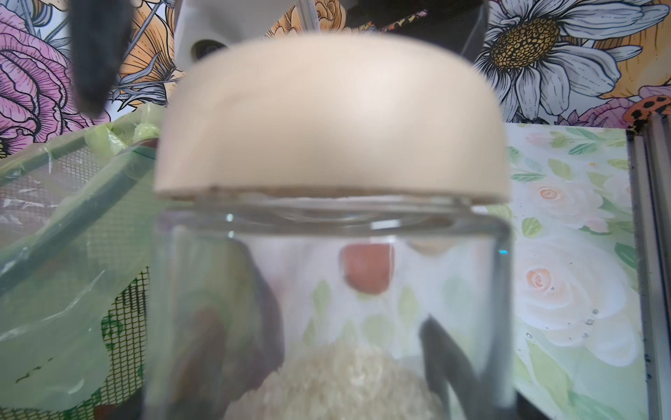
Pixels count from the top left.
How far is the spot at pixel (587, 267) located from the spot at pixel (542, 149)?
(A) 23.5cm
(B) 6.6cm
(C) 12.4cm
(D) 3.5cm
A

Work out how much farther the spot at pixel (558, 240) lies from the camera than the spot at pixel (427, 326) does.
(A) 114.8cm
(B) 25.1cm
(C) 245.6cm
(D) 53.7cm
B

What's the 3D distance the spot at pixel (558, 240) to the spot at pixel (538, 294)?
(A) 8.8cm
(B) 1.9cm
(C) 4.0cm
A

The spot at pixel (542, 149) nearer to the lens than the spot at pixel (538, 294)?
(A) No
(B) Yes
A

